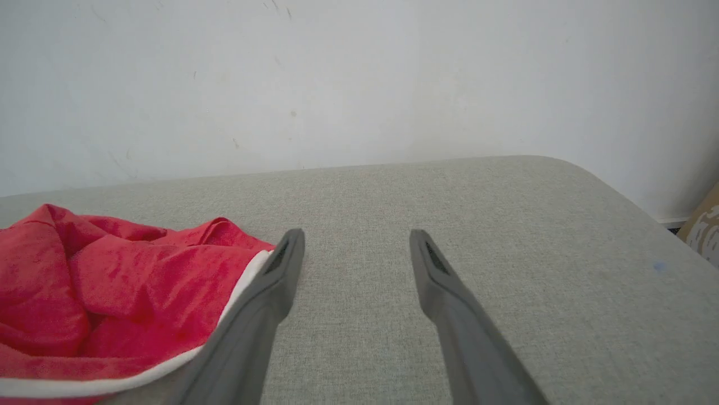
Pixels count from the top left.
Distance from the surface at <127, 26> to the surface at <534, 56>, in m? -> Roughly 0.664 metres.
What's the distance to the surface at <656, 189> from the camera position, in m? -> Roughly 0.601 metres.
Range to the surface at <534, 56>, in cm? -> Roughly 45.0 centimetres.
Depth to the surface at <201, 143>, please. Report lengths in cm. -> Roughly 54.4 centimetres.
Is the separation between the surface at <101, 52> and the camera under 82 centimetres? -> Yes.
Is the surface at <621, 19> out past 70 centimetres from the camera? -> No.
